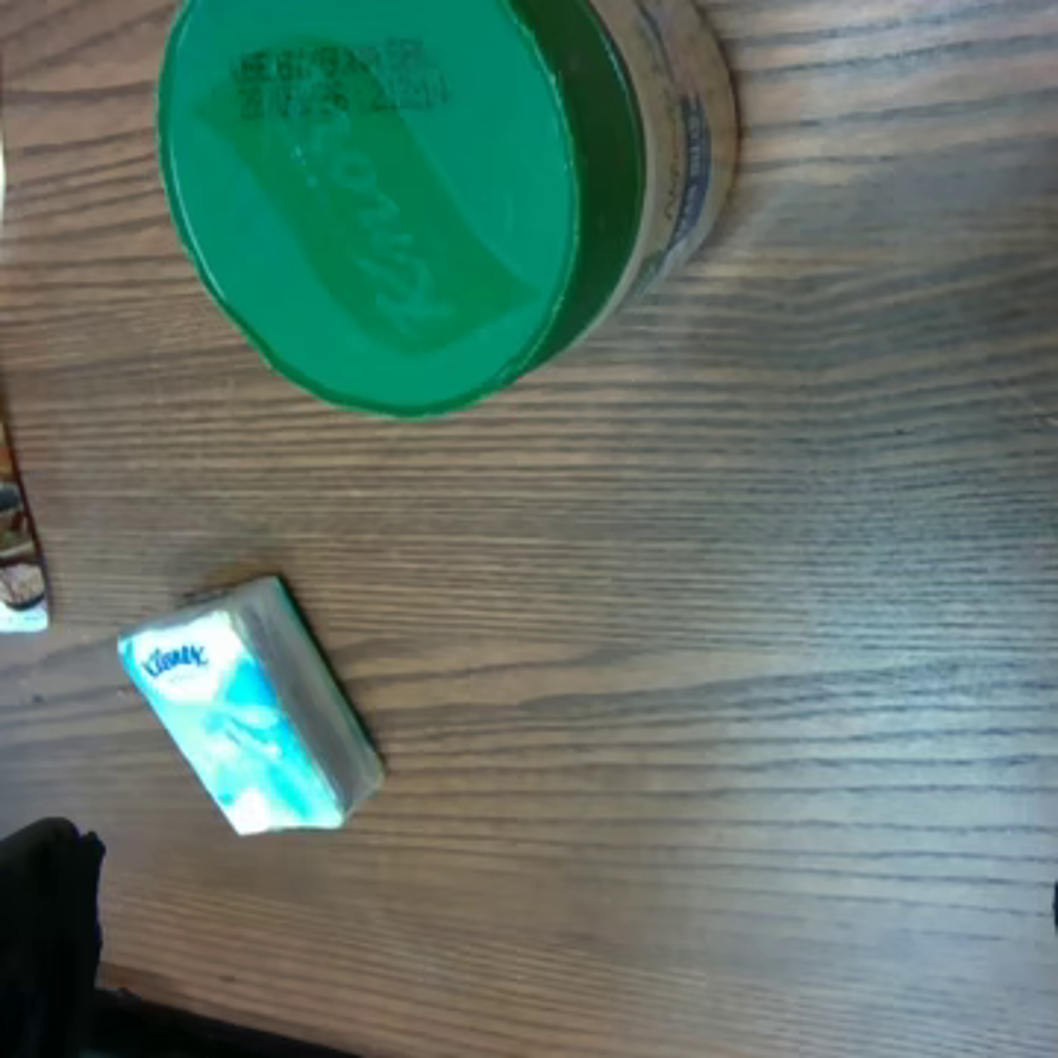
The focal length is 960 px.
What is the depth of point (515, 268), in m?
0.123
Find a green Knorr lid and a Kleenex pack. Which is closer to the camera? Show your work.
Green Knorr lid: at (407, 133), depth ≈ 12.1 cm
Kleenex pack: at (230, 671), depth ≈ 26.8 cm
Compare the depths: 12.1 < 26.8
Closer: green Knorr lid
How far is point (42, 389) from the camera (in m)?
0.286
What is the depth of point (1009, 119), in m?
0.168
